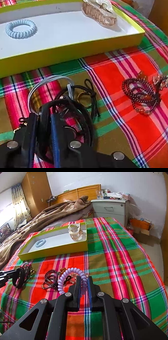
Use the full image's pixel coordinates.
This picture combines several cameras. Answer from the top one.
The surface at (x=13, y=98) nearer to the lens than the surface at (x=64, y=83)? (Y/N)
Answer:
Y
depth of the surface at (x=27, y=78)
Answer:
16.4 centimetres
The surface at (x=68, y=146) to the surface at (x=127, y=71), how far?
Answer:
16.5 centimetres
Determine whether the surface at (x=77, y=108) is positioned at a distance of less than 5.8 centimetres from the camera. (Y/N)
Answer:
N
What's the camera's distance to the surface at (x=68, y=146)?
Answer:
7.6 centimetres
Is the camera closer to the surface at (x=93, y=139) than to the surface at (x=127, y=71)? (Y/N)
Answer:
Y
